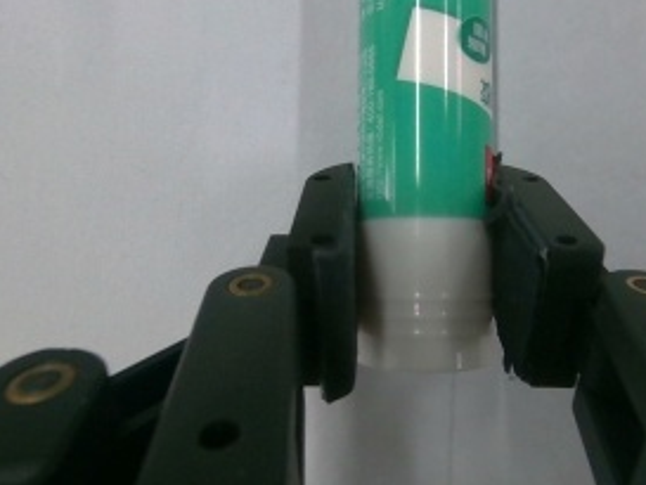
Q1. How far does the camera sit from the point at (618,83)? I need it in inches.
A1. 4.3

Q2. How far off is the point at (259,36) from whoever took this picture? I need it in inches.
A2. 4.8

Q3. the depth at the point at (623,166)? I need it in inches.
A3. 4.3

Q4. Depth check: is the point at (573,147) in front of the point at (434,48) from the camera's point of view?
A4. Nope

